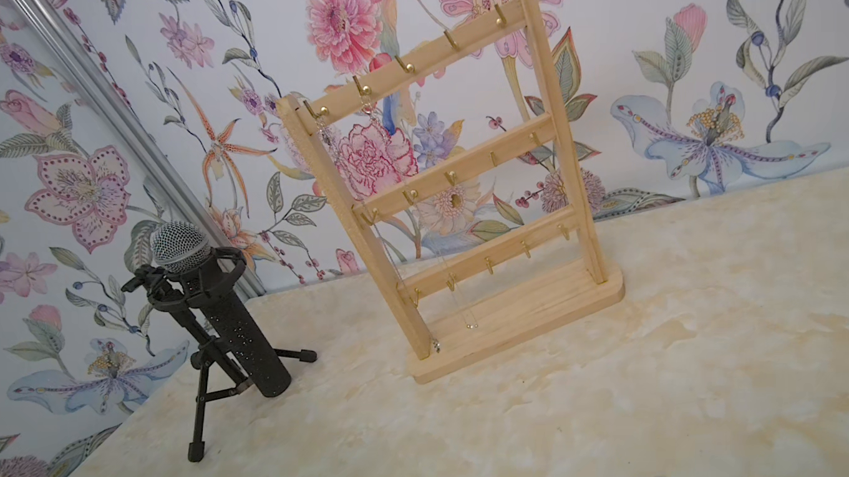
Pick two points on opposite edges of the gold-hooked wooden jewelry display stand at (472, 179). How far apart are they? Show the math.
Physical size: about 27.0 cm
Endpoints: (409, 53), (549, 330)
Size in pixels = sqrt((549 - 409)^2 + (330 - 53)^2) = 310 px
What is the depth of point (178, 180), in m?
0.808
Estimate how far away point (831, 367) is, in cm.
29.1
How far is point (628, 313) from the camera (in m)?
0.411
